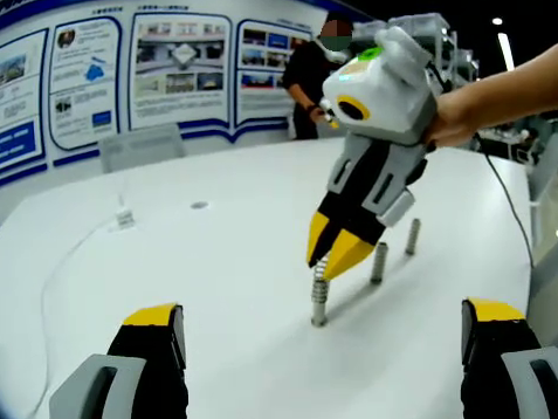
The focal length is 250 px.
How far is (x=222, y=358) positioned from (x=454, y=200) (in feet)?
2.005

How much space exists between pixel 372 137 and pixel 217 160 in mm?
818

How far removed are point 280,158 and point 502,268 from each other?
2.695 feet

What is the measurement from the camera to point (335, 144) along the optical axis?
126.7 centimetres

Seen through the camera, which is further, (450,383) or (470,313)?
(450,383)

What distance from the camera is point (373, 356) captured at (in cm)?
19.2

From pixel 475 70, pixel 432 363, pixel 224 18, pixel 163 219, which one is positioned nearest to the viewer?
pixel 432 363

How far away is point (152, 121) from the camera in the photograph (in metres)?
1.834

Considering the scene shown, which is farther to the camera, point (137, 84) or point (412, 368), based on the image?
point (137, 84)

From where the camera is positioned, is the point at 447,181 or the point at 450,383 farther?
the point at 447,181

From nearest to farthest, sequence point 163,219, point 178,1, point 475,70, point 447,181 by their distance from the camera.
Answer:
point 163,219
point 447,181
point 178,1
point 475,70

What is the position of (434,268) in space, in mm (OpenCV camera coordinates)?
(217, 90, 296)

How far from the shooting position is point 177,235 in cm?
41.6

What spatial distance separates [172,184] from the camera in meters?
0.685

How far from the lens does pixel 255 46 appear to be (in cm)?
207.5

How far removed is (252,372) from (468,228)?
45.2cm

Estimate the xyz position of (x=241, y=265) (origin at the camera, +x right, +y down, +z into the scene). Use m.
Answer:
(-0.054, 0.078, 0.342)

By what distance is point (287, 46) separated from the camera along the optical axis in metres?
2.259

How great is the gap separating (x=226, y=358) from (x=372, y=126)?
243 millimetres

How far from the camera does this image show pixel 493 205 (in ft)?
1.536

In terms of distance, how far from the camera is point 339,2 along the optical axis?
235.4cm

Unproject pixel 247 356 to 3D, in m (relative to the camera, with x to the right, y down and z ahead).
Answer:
(-0.035, 0.139, 0.206)

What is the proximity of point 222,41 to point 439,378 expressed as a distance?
2.520 metres
